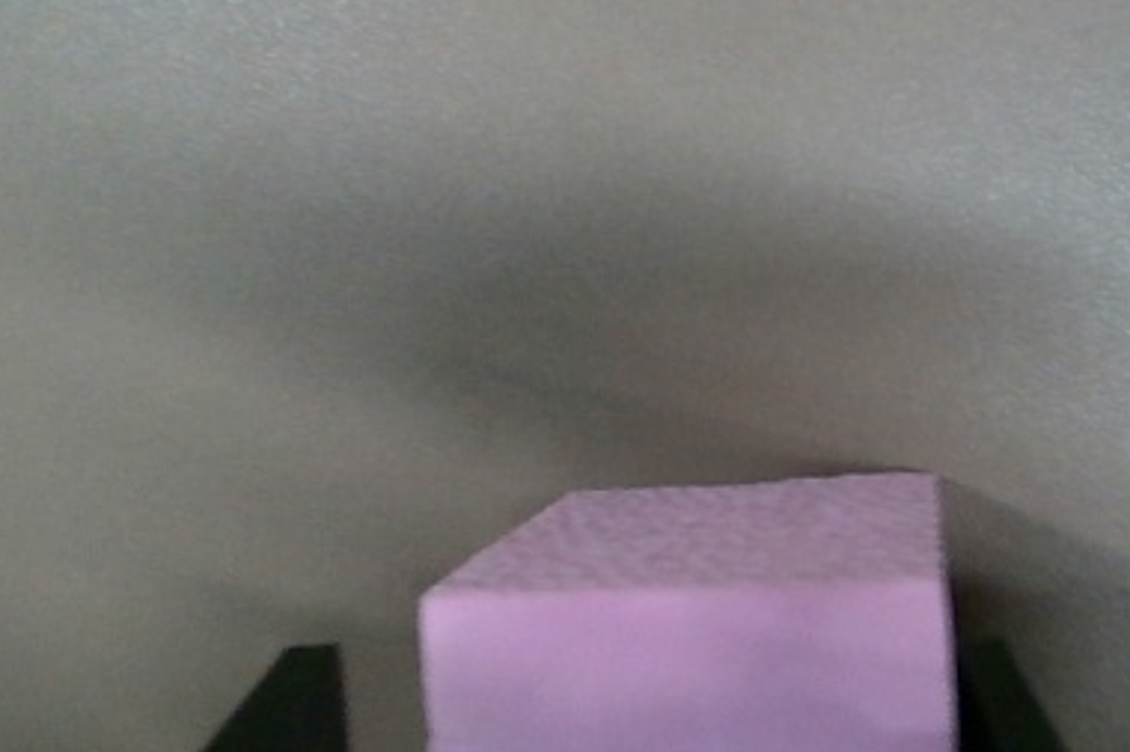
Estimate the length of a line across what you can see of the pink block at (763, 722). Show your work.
Actual span ≈ 5.6 cm
Edge pixels: (432, 743), (954, 711)
Apparent span = √((954 − 432)² + (743 − 711)²) = 523 px
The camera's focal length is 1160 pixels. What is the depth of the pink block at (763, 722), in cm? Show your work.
Depth = focal length × actual span ÷ apparent span = 1160 × 5.6 ÷ 523 = 12.4 cm
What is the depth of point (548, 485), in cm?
19.1
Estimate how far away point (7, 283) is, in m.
0.212
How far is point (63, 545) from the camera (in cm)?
20.8
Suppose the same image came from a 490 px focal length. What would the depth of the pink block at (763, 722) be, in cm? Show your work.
Depth = focal length × actual span ÷ apparent span = 490 × 5.6 ÷ 523 = 5.2 cm
